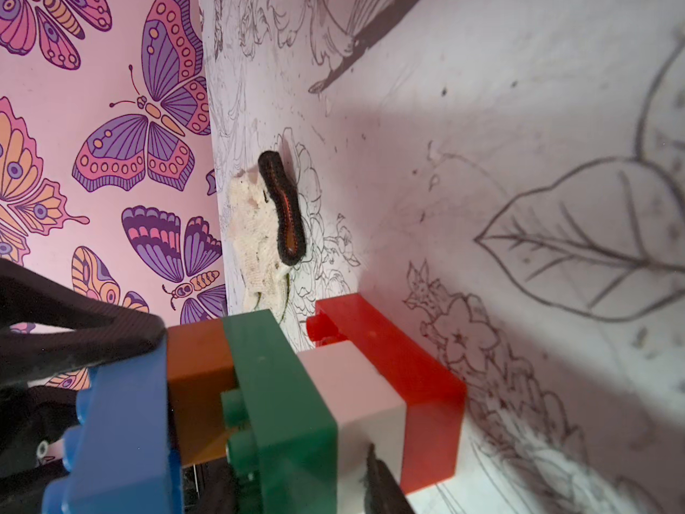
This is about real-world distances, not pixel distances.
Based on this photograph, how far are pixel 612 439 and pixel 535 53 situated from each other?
0.221 feet

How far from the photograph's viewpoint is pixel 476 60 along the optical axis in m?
0.09

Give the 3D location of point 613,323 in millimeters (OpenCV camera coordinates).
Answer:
(46, 11, 68)

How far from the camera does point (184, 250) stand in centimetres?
61.7

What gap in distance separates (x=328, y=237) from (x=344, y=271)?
0.02m

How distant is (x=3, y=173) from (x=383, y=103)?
0.61 meters

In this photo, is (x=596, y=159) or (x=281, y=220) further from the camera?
(x=281, y=220)

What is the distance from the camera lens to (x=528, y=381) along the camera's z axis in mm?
84

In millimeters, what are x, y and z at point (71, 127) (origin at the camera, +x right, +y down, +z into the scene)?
(-392, -173, 492)

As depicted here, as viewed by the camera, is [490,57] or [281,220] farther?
[281,220]

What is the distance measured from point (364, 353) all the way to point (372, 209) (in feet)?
0.16

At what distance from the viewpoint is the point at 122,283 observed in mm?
585

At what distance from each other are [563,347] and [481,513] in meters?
0.06

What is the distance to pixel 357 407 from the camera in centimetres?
9.0

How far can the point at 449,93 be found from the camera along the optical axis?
9.6cm

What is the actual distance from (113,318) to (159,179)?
52.0 cm

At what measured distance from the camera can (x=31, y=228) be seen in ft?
1.66

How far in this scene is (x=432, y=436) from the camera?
0.329 feet

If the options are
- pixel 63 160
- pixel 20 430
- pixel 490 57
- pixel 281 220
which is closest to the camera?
pixel 490 57

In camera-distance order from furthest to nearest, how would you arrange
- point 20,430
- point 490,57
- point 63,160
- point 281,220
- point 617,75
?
point 63,160
point 281,220
point 20,430
point 490,57
point 617,75

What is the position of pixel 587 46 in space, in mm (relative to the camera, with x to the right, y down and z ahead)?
(40, -32, 67)

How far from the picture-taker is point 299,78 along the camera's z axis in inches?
7.29

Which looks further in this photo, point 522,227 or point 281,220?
point 281,220
